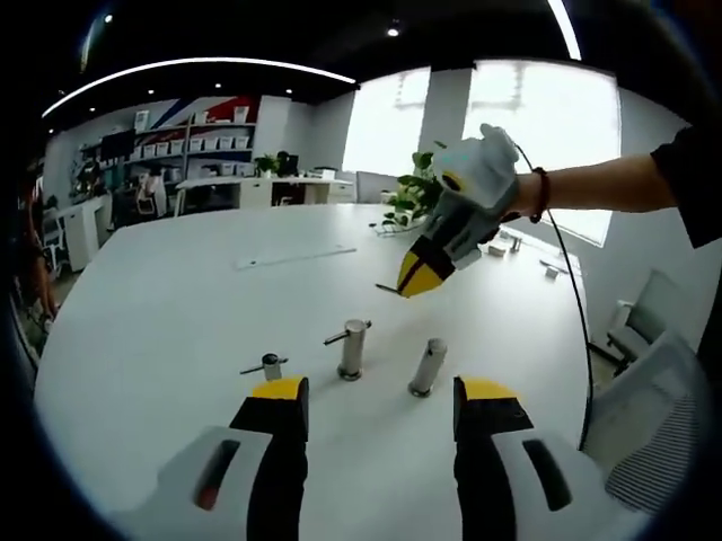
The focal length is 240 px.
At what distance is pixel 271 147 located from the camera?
14.309 ft

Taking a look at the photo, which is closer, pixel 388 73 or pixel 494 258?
pixel 494 258

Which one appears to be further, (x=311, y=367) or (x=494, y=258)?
(x=494, y=258)

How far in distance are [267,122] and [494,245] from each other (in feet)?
17.605

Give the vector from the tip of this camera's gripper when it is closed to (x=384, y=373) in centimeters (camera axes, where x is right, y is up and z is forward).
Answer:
(0.6, -4.9, 12.8)

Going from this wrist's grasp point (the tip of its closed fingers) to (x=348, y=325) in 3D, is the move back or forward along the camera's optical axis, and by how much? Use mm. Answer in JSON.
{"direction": "forward", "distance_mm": 94}

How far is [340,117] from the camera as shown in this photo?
13.104 ft

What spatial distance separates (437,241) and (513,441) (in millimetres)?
223

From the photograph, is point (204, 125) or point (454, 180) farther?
point (204, 125)

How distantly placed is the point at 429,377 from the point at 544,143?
100.59 inches

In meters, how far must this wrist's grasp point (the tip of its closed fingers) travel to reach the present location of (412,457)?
0.104

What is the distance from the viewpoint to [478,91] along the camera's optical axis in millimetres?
1966

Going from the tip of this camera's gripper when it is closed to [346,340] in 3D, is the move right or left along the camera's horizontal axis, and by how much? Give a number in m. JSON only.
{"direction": "left", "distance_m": 0.029}

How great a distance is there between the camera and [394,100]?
9.785ft

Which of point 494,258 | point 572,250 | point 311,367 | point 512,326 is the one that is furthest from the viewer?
point 572,250

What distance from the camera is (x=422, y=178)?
750mm

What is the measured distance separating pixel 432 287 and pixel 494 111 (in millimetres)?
2758

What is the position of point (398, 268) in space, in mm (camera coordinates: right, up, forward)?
(52, 12, 522)

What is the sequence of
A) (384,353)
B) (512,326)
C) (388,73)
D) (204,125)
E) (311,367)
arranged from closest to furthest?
(311,367) < (384,353) < (512,326) < (388,73) < (204,125)

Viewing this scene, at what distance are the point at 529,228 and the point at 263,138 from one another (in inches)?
202.55

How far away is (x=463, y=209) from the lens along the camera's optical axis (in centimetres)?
24.2

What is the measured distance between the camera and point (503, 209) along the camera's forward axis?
207mm

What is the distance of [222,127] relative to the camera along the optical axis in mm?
3496

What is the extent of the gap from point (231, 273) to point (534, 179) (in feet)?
1.579

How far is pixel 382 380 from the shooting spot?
0.234 meters

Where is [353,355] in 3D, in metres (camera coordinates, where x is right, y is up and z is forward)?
(-0.020, -0.077, 0.217)

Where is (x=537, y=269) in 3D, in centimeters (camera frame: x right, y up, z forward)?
(60.5, 1.6, 74.4)
